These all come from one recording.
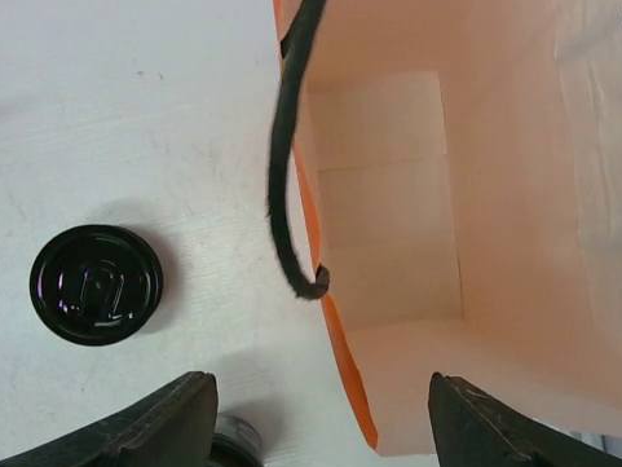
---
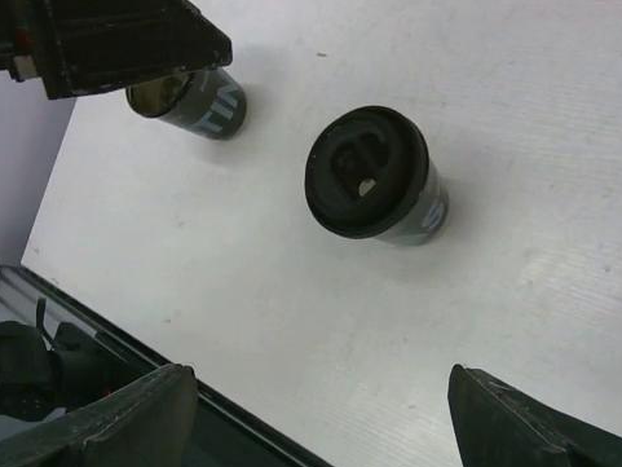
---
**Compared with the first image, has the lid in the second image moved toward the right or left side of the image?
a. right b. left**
a. right

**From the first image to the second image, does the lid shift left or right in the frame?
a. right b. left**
a. right

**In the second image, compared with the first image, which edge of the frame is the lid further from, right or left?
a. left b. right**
a. left

